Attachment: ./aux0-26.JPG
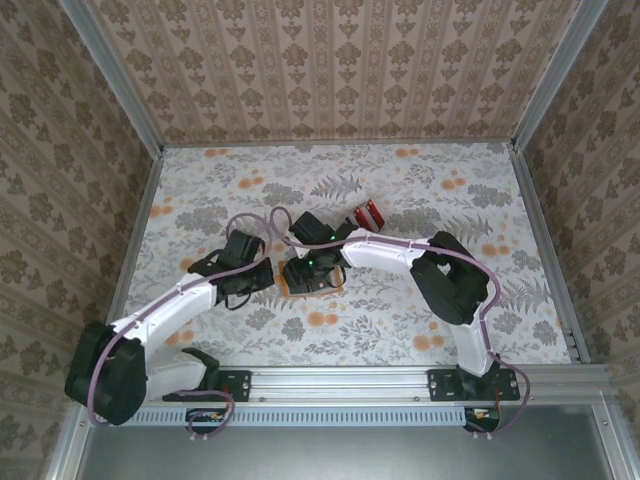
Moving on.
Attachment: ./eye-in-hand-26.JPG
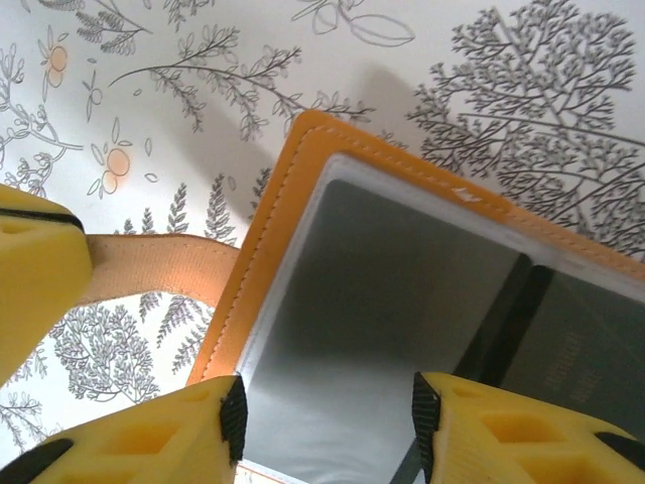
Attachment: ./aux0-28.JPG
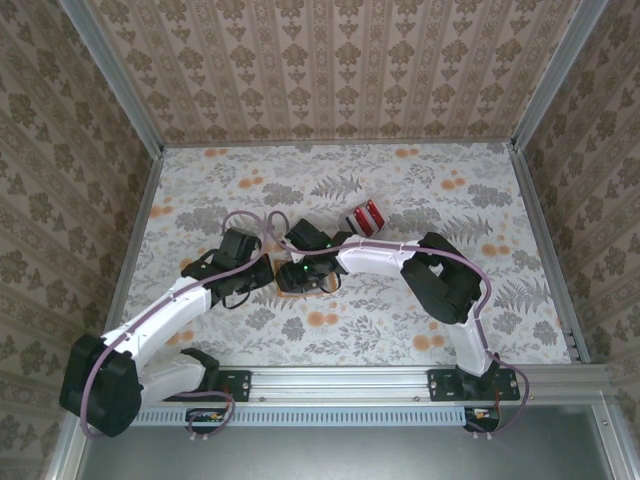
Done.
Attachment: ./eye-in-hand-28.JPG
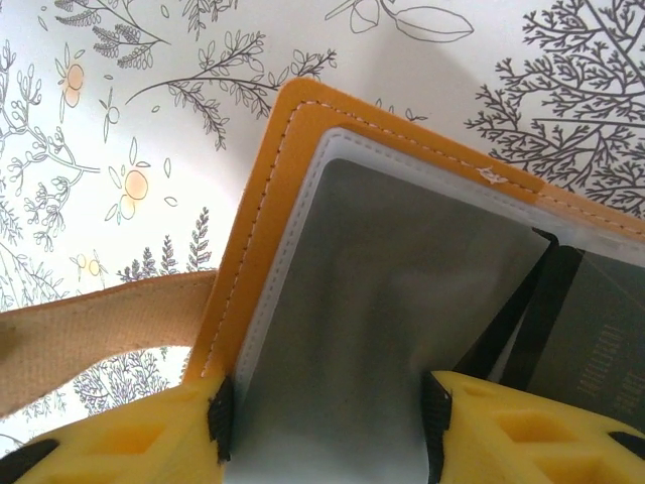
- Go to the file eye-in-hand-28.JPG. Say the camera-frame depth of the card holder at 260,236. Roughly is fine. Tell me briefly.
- Around 8 cm.
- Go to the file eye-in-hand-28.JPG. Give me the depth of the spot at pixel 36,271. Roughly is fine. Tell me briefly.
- I'd say 18 cm.
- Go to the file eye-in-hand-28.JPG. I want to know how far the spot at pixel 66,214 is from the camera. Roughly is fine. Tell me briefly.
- Roughly 17 cm from the viewpoint.
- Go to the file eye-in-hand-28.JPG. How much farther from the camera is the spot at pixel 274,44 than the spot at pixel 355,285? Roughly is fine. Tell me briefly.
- Around 4 cm deeper.
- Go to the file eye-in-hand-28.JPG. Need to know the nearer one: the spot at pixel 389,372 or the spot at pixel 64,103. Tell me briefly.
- The spot at pixel 389,372, it seems.
